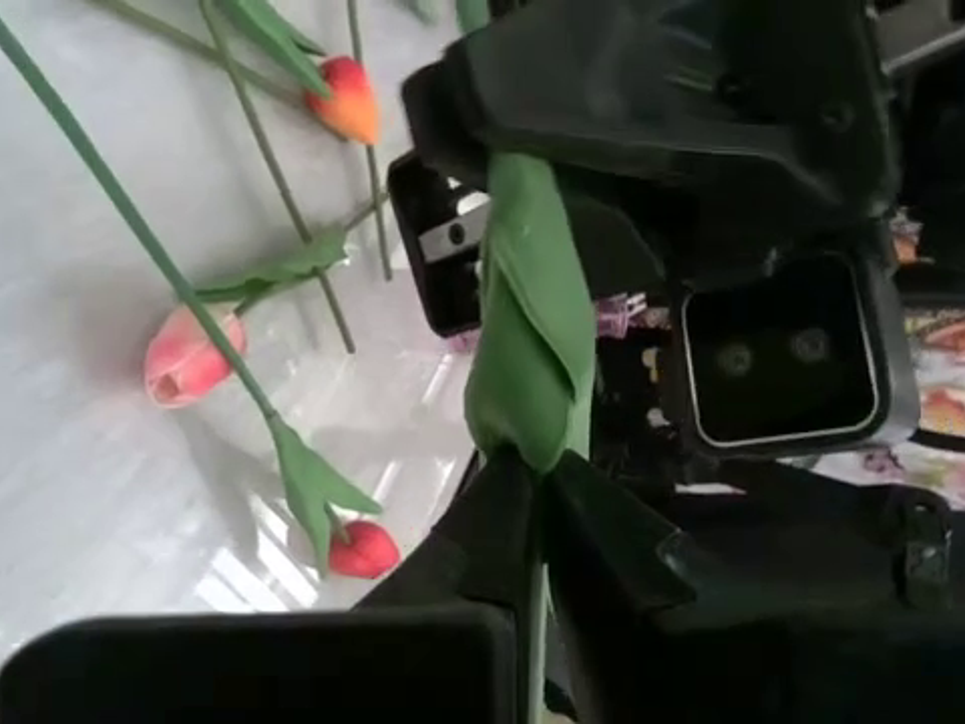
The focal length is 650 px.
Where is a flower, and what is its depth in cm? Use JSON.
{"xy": [364, 552], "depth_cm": 36.9}
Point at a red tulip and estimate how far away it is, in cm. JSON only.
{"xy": [346, 113], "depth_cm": 33.5}
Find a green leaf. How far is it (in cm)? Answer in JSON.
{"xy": [280, 41], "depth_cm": 30.1}
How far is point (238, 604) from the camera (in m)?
0.315
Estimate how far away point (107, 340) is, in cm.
24.4
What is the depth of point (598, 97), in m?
0.096
